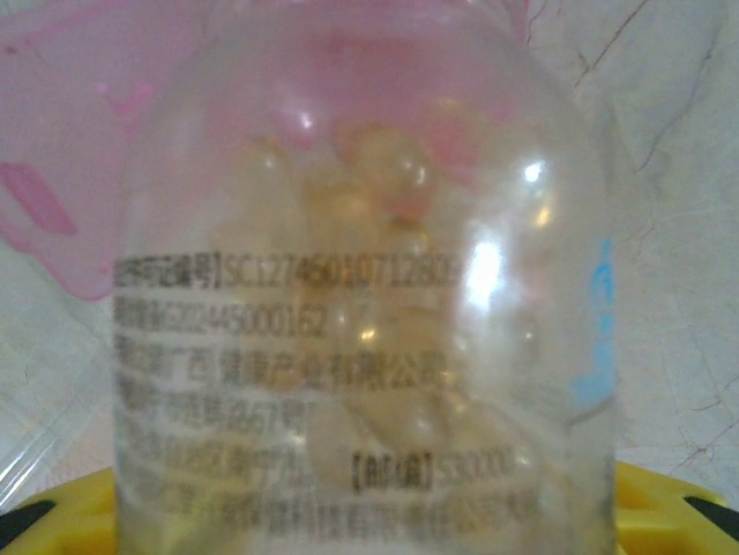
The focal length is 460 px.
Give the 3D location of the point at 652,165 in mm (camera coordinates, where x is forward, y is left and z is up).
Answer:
(82, -53, 21)

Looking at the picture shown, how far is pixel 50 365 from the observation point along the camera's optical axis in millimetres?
211

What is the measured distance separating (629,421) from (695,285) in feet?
0.170

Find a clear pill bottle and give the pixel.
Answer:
(358, 301)

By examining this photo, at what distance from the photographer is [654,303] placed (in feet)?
0.331

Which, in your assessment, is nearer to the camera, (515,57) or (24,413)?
(515,57)

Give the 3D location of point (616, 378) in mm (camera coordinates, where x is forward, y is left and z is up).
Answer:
(119, -67, -26)

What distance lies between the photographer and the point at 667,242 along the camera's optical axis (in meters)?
0.091

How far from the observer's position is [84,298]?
0.539 feet

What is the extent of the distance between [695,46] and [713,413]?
0.095 metres

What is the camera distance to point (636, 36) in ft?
0.230

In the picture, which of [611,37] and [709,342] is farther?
[709,342]

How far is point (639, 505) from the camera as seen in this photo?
0.062 metres

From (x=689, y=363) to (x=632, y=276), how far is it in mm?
32

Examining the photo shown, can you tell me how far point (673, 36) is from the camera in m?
0.069

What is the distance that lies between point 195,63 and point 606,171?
0.084 metres

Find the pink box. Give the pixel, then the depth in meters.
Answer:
(68, 174), 0.124 meters

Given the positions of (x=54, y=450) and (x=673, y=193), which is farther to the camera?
(x=54, y=450)

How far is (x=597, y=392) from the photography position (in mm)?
116
